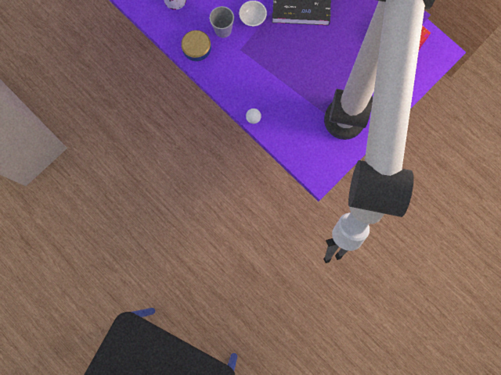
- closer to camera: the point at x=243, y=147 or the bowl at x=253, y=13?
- The bowl at x=253, y=13.
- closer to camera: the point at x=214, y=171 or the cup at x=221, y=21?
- The cup at x=221, y=21.
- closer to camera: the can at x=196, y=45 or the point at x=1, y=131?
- The can at x=196, y=45.
